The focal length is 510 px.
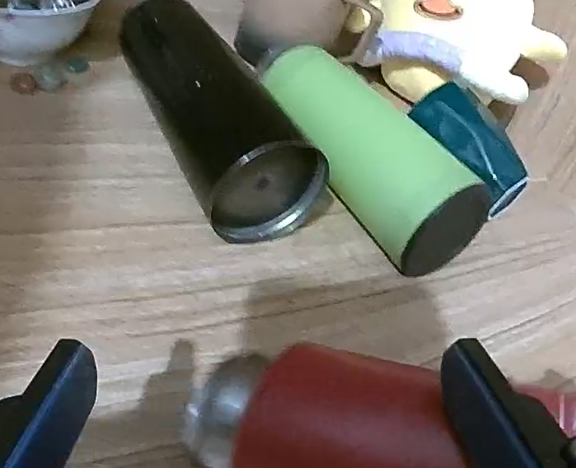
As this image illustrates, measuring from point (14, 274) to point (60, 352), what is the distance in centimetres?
11.3

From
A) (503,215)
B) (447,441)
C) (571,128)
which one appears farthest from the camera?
(571,128)

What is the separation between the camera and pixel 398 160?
263 mm

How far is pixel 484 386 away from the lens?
0.095 metres

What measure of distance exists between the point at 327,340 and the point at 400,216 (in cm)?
7.4

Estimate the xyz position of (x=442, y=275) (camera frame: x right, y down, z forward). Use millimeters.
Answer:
(93, 25, 294)

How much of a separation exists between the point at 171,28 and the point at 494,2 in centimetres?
29.8

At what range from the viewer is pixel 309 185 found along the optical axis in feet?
0.870

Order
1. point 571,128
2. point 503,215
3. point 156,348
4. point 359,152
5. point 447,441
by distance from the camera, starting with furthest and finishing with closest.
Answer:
point 571,128, point 503,215, point 359,152, point 156,348, point 447,441

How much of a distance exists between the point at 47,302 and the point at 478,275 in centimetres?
24.9

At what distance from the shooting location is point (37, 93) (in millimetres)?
297

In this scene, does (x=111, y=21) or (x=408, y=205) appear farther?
(x=111, y=21)

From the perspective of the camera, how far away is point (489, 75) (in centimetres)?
40.5

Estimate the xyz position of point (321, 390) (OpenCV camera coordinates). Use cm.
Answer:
(0.9, 3.9, 12.1)

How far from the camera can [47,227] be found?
22.0 centimetres

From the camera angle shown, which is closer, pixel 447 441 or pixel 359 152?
pixel 447 441

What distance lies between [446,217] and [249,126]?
110mm

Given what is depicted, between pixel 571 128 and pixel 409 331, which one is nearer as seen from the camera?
pixel 409 331

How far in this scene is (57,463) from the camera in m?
0.086

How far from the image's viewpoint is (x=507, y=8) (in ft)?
1.334

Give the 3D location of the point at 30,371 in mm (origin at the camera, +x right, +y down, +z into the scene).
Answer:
(-94, 52, 165)

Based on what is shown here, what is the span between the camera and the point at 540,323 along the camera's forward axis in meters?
0.292

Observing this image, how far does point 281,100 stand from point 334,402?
24.4cm
